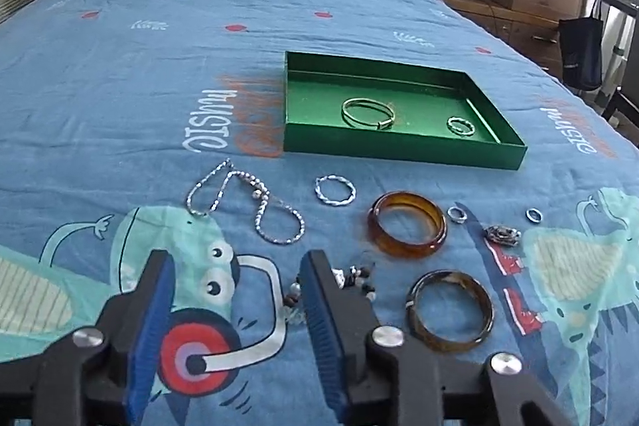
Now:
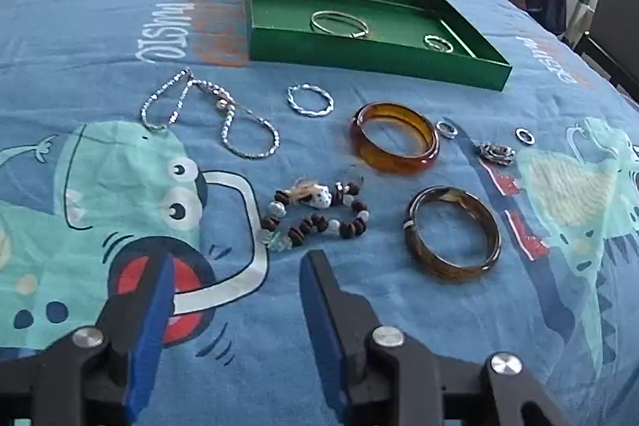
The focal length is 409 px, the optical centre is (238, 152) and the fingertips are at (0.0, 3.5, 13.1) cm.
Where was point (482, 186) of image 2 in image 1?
[484, 267]
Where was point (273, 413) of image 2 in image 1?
out of view
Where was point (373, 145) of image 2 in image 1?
[386, 234]
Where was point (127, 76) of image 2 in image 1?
[174, 164]
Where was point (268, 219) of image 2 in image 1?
[289, 298]
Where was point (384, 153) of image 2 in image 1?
[395, 241]
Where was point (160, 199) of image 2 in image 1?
[200, 277]
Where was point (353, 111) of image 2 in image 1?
[372, 201]
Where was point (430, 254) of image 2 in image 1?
[426, 331]
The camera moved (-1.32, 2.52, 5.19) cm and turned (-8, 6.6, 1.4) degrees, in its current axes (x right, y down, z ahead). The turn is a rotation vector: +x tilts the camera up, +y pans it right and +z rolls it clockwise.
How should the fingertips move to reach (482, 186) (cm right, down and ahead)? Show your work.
In image 1: (484, 267)
Lens distortion: too large to triangulate
Estimated depth ≈ 28.6 cm
Right of the camera ≈ 19.7 cm
Down from the camera ≈ 2.7 cm
From the fingertips = (right, down, depth) - fingertips = (19.7, 2.7, 28.6) - (0.0, 3.5, 13.1) = (19.7, -0.8, 15.5) cm
If I closed now, would that point be between the fingertips? no
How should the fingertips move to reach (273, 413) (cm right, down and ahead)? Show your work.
In image 1: out of view, so can't triangulate
Estimated depth ≈ 17.4 cm
Right of the camera ≈ 1.8 cm
Down from the camera ≈ 13.1 cm
From the fingertips = (right, down, depth) - fingertips = (1.8, 13.1, 17.4) - (0.0, 3.5, 13.1) = (1.8, 9.6, 4.3) cm
If I closed now, would that point be between the fingertips? no
